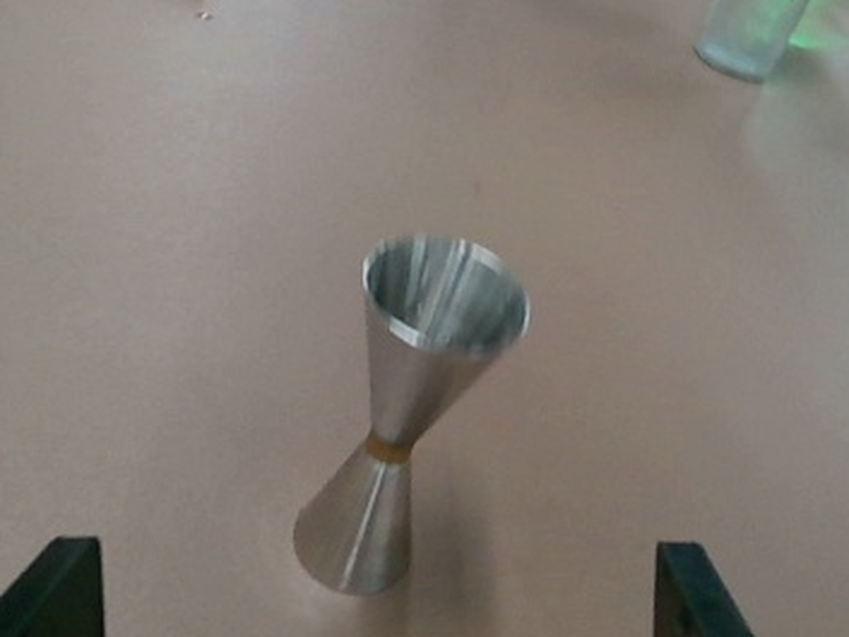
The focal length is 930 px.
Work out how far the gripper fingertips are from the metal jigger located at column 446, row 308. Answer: Distance from the claw tips to the metal jigger located at column 446, row 308 is estimated at 10.8 cm.
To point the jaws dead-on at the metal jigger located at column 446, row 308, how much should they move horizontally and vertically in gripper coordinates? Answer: The in-plane displacement from the gripper axis to the metal jigger located at column 446, row 308 amounts to 1.1 cm right and 2.3 cm up.
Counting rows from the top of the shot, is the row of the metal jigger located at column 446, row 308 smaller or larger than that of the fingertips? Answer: The row number is smaller for the metal jigger located at column 446, row 308.
